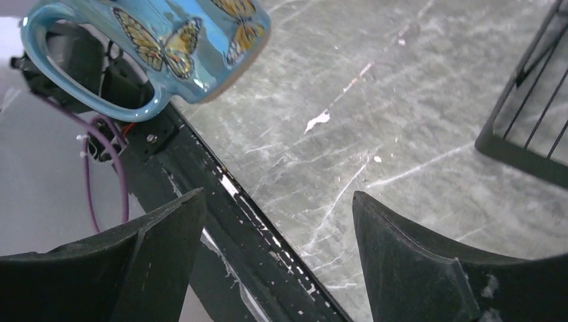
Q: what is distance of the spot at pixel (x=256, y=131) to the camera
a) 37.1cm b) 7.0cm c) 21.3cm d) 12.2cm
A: a
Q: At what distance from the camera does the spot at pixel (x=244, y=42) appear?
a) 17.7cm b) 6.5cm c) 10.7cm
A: a
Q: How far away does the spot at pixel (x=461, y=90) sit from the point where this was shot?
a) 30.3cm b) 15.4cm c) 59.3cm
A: a
